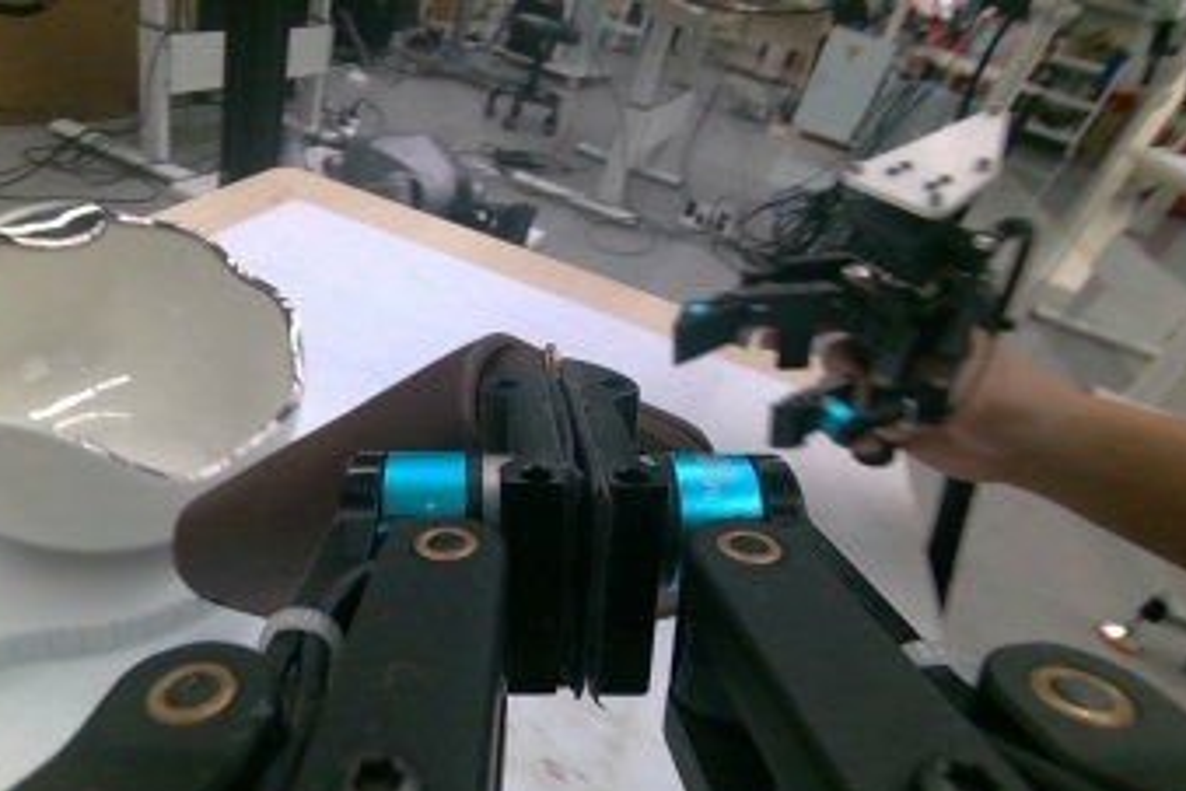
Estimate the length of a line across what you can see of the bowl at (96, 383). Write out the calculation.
True size ≈ 12.5 cm
Edge pixels: (96, 204), (96, 551)
Size in the image = 551 - 204 = 347 px
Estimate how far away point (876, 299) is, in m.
0.358
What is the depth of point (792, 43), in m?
3.460
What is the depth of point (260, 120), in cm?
132.0
